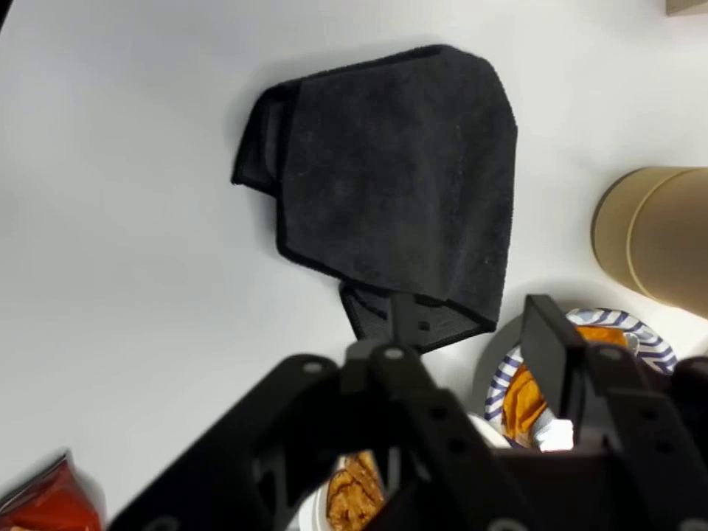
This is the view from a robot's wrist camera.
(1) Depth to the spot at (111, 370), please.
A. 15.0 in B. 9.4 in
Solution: A.
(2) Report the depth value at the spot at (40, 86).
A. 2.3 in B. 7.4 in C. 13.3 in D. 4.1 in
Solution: C.
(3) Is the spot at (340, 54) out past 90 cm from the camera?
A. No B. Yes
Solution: A.
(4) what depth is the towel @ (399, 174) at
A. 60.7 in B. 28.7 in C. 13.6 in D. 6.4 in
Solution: C.
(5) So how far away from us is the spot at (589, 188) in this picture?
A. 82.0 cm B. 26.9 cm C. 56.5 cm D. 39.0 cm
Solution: D.
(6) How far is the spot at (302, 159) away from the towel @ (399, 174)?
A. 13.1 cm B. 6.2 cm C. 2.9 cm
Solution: B.
